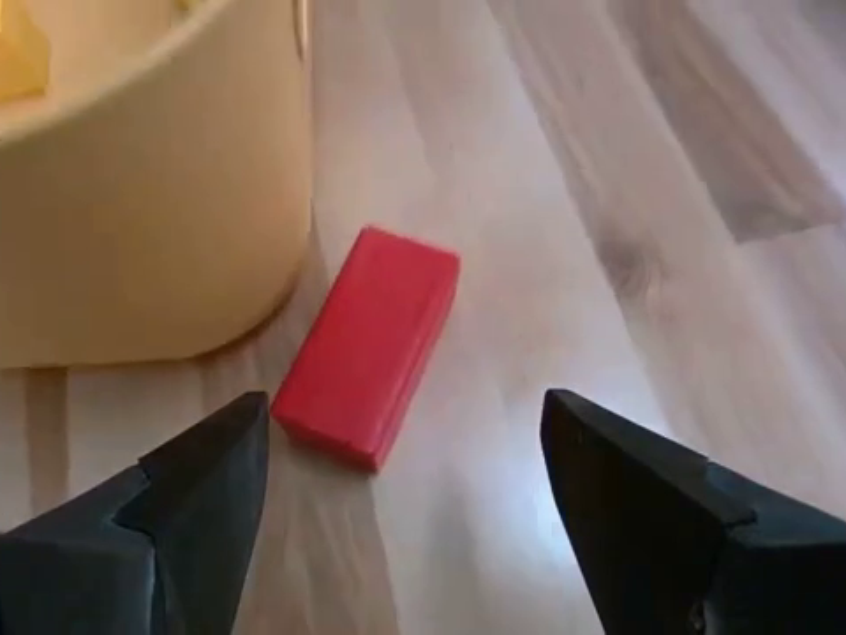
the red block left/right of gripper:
left
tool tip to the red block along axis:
4 cm
